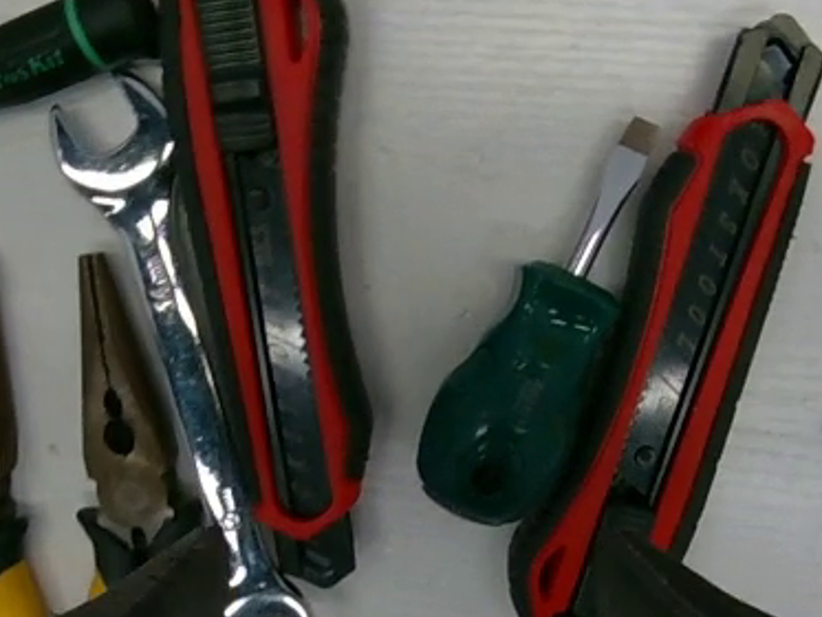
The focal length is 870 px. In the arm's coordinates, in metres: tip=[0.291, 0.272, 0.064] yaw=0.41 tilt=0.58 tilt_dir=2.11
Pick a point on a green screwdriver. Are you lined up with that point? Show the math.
Green screwdriver: at (503, 417)
Spot straight below the gripper: (427, 464)
Error right in the image ≈ 0.016 m
Error up in the image ≈ 0.013 m
Image right, in the arm's axes = (cos(yaw), sin(yaw)) = (cos(0.41), sin(0.41)) = (0.917, 0.399)
Image up, in the arm's axes = (-sin(yaw), cos(yaw)) = (-0.399, 0.917)
Move = error right · image right + error up · image up = 0.016 · (0.917, 0.399) + 0.013 · (-0.399, 0.917) = (0.009, 0.018) m
Goal = tip + move = (0.291, 0.272) + (0.009, 0.018) = (0.300, 0.290) m
Distance to move = √(0.009² + 0.018²) = 0.02012 m
Lined up (within 0.02 m)? 0.02012 ≥ 0.02, so no
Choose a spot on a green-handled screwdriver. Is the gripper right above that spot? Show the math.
Green-handled screwdriver: at (82, 36)
Spot straight below the gripper: (427, 464)
Error right in the image ≈ -0.074 m
Error up in the image ≈ 0.093 m
Image right, in the arm's axes = (cos(yaw), sin(yaw)) = (cos(0.41), sin(0.41)) = (0.917, 0.399)
Image up, in the arm's axes = (-sin(yaw), cos(yaw)) = (-0.399, 0.917)
Move = error right · image right + error up · image up = -0.074 · (0.917, 0.399) + 0.093 · (-0.399, 0.917) = (-0.105, 0.056) m
Goal = tip + move = (0.291, 0.272) + (-0.105, 0.056) = (0.186, 0.328) m
Distance to move = √((-0.105)² + 0.056²) = 0.119 m
Lined up (within 0.02 m)? 0.119 ≥ 0.02, so no
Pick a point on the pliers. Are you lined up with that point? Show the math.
Pliers: at (139, 514)
Spot straight below the gripper: (427, 464)
Error right in the image ≈ -0.074 m
Error up in the image ≈ -0.018 m
Image right, in the arm's axes = (cos(yaw), sin(yaw)) = (cos(0.41), sin(0.41)) = (0.917, 0.399)
Image up, in the arm's axes = (-sin(yaw), cos(yaw)) = (-0.399, 0.917)
Move = error right · image right + error up · image up = -0.074 · (0.917, 0.399) + (-0.018) · (-0.399, 0.917) = (-0.061, -0.046) m
Goal = tip + move = (0.291, 0.272) + (-0.061, -0.046) = (0.230, 0.226) m
Distance to move = √((-0.061)² + (-0.046)²) = 0.076 m
Lined up (within 0.02 m)? 0.076 ≥ 0.02, so no
